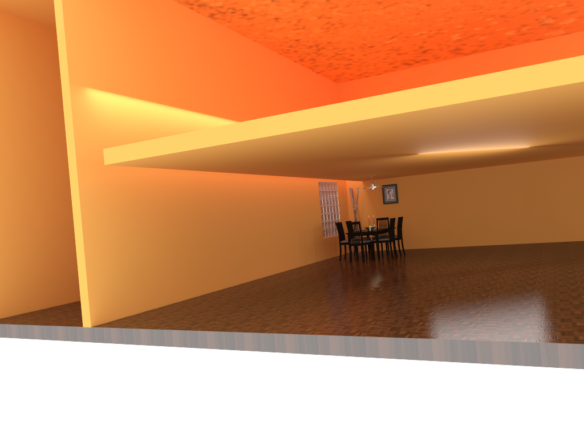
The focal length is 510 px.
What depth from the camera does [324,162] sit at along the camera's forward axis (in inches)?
275

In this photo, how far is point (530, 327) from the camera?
12.8ft

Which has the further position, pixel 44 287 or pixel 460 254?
pixel 460 254

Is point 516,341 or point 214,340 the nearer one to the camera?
point 516,341

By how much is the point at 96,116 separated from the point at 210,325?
2747 mm

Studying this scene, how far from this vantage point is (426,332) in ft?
13.1

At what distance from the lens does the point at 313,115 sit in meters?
4.16

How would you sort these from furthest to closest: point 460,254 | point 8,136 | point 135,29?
point 460,254 → point 8,136 → point 135,29

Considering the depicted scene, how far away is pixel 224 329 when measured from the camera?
4.78m

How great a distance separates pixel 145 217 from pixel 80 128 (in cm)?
135

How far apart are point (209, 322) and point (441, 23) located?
6887 millimetres

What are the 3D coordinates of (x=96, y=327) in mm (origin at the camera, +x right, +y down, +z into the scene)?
(-2113, 1172, 5454)

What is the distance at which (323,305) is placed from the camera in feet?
18.3

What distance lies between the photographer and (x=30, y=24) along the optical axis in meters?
7.38

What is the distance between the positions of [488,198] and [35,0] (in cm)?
918

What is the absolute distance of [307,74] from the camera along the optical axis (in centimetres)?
1099

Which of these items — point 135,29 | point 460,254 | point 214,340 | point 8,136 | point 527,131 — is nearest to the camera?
point 214,340

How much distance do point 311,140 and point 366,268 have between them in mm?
4425

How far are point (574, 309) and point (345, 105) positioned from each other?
2.63 meters

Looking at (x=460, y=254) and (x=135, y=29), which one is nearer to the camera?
(x=135, y=29)

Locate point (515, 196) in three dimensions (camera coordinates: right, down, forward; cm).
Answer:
(477, -48, 1081)

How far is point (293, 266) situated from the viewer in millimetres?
9778

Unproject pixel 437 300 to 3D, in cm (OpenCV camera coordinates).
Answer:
(153, 85, 530)
